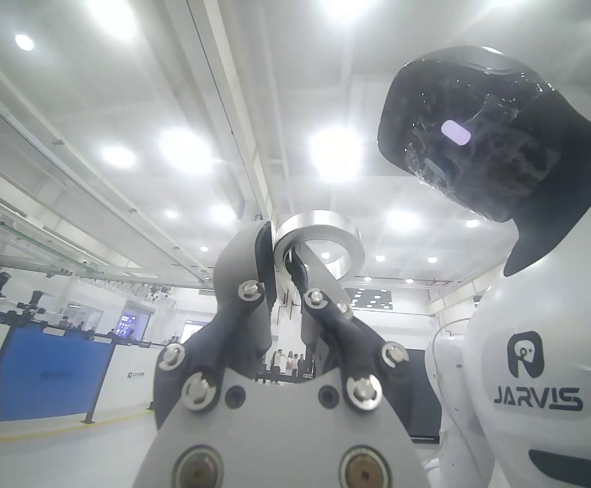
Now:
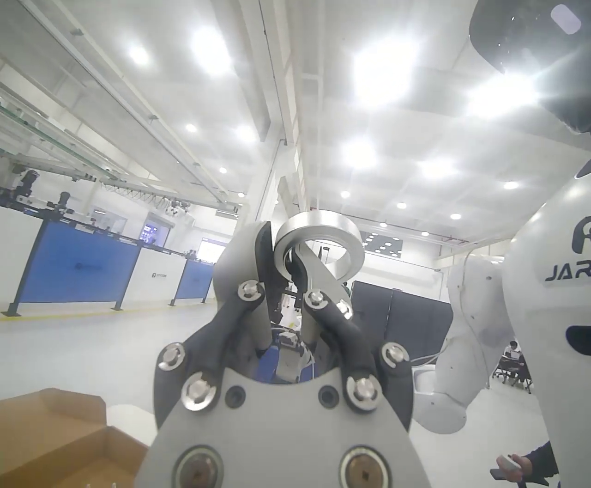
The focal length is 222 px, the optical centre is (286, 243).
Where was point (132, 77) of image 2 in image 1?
[112, 176]
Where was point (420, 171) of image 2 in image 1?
[389, 224]
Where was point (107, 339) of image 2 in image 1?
[77, 460]
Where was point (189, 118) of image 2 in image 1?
[168, 206]
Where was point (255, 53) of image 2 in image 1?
[224, 149]
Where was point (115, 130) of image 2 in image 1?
[94, 224]
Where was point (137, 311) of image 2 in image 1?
[111, 422]
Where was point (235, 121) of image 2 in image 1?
[212, 204]
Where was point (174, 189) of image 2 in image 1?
[154, 274]
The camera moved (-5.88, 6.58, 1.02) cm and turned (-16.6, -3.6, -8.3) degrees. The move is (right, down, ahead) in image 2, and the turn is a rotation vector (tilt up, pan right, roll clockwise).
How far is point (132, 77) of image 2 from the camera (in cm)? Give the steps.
Match in image 1: (112, 176)
Lens distortion: too large to triangulate
Depth by eye ≈ 361.9 cm
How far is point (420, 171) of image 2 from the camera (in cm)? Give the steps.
Match in image 1: (389, 224)
Lens distortion: small
Without the rotation = (389, 224) rotated by (16.6, 3.6, 8.3) degrees = (420, 172)
Disparity in y = 172 − 171 = 1 px, too small to triangulate
Depth by eye ≈ 450.7 cm
